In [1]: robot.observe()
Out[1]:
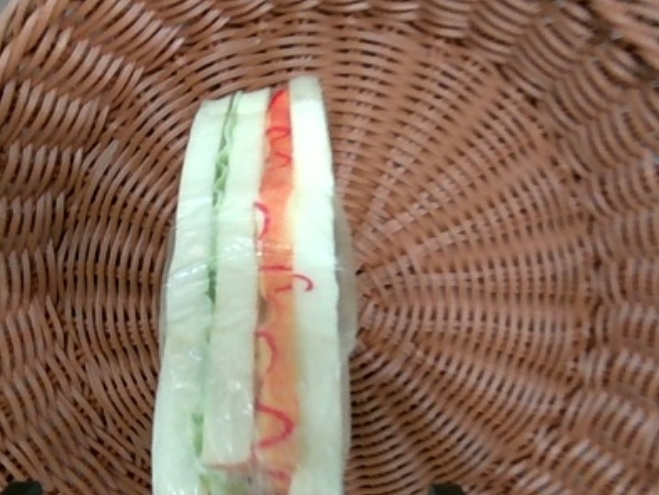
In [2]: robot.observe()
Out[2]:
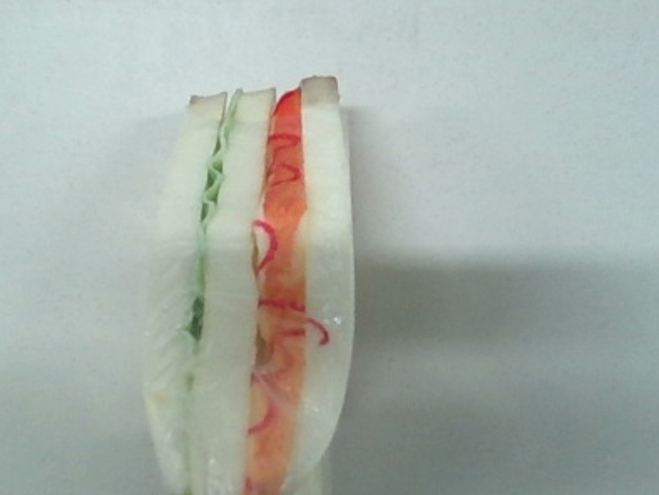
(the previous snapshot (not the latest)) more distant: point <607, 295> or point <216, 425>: point <607, 295>
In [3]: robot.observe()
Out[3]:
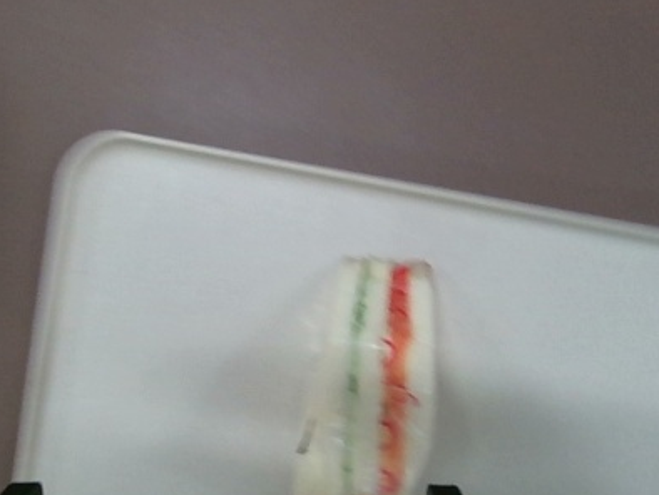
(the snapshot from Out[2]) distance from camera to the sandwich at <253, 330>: 13.7 centimeters
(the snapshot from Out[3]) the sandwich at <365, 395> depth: 30.2 centimeters
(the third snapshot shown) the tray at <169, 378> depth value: 35.9 centimeters
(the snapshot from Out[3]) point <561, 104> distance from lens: 35.6 centimeters
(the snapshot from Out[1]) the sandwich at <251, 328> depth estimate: 17.0 centimeters
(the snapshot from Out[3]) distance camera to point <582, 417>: 35.7 centimeters
